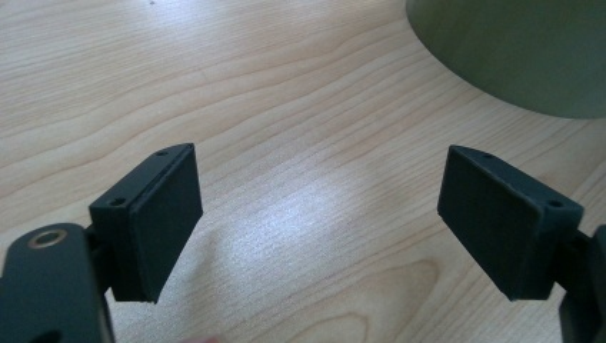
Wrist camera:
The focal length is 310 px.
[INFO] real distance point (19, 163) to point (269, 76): 0.116 m
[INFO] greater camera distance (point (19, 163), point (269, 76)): point (269, 76)
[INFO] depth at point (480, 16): 0.157 m
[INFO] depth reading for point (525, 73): 0.159 m
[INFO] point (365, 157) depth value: 0.145 m
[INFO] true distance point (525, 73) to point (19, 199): 0.236 m
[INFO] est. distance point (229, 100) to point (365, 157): 0.072 m
